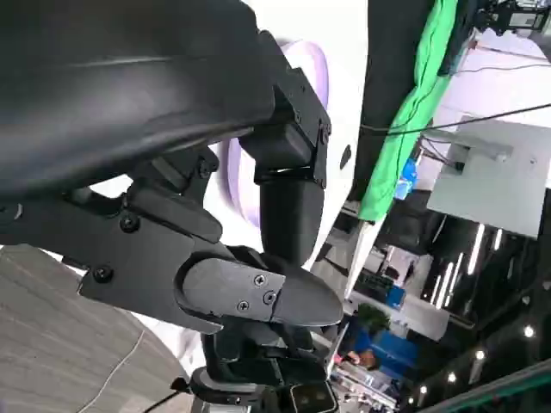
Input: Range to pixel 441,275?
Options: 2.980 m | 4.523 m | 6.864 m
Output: 4.523 m
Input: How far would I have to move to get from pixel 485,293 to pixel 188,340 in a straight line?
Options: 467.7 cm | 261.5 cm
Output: 467.7 cm
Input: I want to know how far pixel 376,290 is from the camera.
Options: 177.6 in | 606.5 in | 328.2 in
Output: 177.6 in
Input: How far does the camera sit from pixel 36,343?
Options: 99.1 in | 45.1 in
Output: 45.1 in
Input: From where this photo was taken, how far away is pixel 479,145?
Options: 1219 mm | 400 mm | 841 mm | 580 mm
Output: 1219 mm
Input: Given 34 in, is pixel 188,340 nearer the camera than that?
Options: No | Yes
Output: Yes
